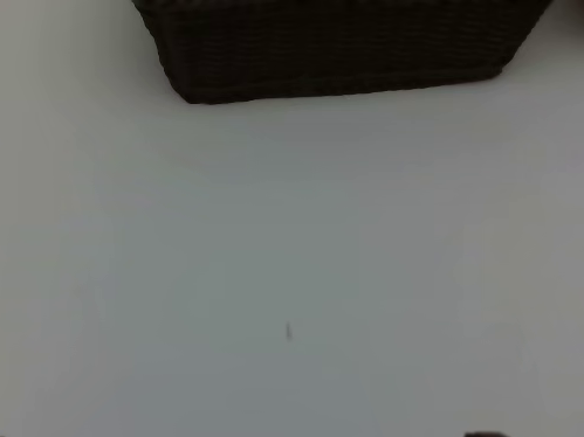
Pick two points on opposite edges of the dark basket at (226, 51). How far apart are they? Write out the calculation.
Physical span ≈ 22.9 cm
Edges: (159, 51), (515, 51)
Span in pixels = 515 - 159 = 356 px
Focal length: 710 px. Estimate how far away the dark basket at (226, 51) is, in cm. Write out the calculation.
Distance = focal length · physical span / span in pixels = 710 · 22.9 / 356 = 45.7 cm
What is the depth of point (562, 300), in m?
0.394
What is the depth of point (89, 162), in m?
0.458
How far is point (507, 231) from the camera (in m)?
0.422
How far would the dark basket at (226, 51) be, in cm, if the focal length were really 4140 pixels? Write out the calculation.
Distance = focal length · physical span / span in pixels = 4140 · 22.9 / 356 = 266.3 cm
